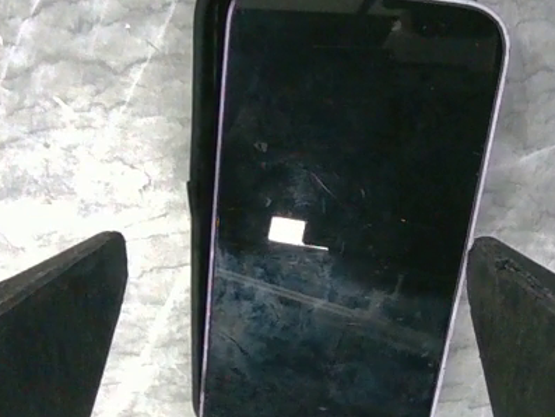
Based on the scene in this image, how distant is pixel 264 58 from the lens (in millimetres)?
152

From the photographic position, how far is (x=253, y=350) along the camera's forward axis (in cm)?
18.3

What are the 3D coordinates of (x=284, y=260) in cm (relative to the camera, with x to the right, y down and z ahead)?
(0.2, 1.4, 17.1)

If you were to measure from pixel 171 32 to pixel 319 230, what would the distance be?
69 millimetres

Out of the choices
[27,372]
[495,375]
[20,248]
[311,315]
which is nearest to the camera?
[27,372]

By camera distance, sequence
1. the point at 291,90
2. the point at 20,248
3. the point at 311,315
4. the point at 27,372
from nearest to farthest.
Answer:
the point at 27,372, the point at 291,90, the point at 311,315, the point at 20,248

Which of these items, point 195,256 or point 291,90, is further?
point 195,256

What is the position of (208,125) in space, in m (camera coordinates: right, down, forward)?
(-0.019, -0.023, 0.170)

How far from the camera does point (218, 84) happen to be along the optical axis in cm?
16.3

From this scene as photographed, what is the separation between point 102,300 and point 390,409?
0.094m

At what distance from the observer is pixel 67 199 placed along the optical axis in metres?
0.192

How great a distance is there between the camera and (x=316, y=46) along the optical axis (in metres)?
0.149

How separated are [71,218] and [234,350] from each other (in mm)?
65

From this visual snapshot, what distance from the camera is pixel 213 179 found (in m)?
0.168

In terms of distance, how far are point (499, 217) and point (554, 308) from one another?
93 mm

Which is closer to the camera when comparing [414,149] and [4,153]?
[414,149]

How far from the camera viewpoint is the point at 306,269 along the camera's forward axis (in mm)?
171

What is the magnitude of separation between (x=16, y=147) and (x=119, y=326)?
6.7 cm

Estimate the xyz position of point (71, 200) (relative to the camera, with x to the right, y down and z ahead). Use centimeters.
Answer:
(-6.3, -0.3, 19.2)

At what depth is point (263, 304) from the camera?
0.581 ft

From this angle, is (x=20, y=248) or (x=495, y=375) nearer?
(x=495, y=375)

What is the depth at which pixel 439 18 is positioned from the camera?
14.2cm

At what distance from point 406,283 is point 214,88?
75mm
